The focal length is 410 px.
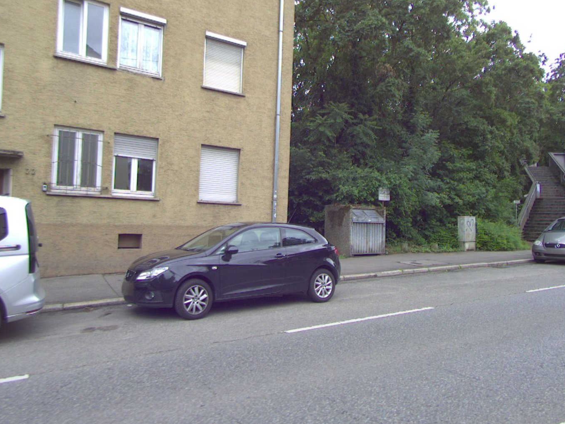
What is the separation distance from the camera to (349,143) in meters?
18.0

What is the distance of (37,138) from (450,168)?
1781cm

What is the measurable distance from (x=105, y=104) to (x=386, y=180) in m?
10.4

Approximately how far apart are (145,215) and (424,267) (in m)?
7.78

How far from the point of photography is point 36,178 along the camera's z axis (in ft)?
27.3

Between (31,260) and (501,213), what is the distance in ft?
79.4

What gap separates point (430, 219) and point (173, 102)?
12024 mm

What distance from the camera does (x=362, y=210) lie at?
14616 mm

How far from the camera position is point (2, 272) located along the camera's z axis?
466cm

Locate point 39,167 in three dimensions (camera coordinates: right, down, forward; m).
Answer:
(-5.14, -0.90, 8.35)

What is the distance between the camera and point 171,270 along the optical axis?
5.93 m

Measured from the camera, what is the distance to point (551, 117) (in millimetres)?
35094

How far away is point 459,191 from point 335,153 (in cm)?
541

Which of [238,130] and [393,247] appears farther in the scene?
[393,247]

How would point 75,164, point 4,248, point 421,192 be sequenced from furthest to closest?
1. point 421,192
2. point 75,164
3. point 4,248

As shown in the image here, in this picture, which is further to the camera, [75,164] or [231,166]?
[231,166]

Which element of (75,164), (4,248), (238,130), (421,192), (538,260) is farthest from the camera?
(421,192)

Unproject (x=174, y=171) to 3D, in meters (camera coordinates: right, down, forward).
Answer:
(-2.69, -0.97, 10.07)

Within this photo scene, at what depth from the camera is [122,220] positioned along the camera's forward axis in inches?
368

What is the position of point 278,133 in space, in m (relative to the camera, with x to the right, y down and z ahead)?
(-0.14, -2.17, 11.83)

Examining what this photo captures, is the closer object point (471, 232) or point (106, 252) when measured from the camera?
point (106, 252)

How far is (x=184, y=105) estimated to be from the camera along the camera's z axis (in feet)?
33.4

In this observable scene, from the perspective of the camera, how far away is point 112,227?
9.26 meters
